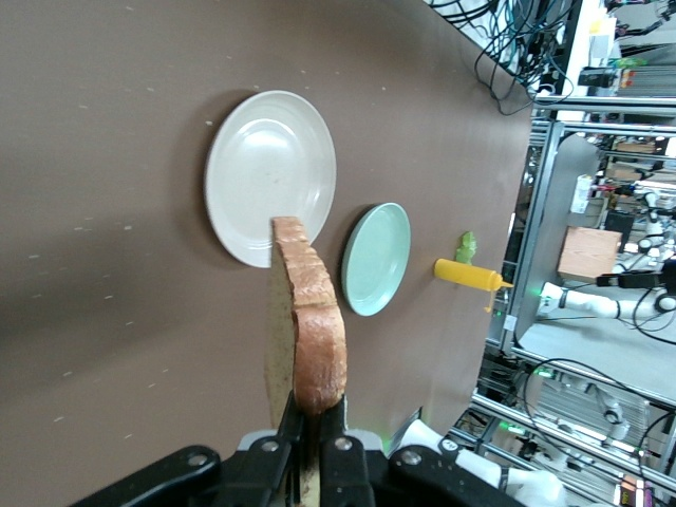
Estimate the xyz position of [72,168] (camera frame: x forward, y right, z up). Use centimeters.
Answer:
(31.9, -21.2, 7.0)

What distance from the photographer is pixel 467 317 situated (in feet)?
4.508

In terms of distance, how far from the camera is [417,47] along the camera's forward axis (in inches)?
27.53

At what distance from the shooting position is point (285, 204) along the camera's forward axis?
20.39 inches

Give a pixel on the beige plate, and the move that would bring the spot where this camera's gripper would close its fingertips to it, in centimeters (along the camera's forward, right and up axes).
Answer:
[270, 174], offset (32.2, -7.4, 16.1)

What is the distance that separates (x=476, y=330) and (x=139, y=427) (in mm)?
1317

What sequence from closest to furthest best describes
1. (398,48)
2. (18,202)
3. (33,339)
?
(18,202) < (33,339) < (398,48)

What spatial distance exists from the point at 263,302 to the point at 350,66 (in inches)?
13.54

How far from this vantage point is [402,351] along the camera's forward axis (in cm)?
96.8

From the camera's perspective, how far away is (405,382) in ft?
3.387

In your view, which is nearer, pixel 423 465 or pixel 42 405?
pixel 423 465

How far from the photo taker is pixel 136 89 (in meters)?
0.344

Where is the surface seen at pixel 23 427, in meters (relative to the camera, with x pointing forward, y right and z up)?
(0.335, -0.262, -0.140)

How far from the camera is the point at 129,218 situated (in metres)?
0.366

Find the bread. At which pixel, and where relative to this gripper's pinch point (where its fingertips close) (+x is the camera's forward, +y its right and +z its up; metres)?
(312, 327), offset (-0.027, 0.000, 0.039)

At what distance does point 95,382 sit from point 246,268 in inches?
7.65

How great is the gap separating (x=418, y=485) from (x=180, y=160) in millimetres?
371

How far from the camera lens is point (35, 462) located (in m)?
0.349

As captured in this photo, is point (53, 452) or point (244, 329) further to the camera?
point (244, 329)
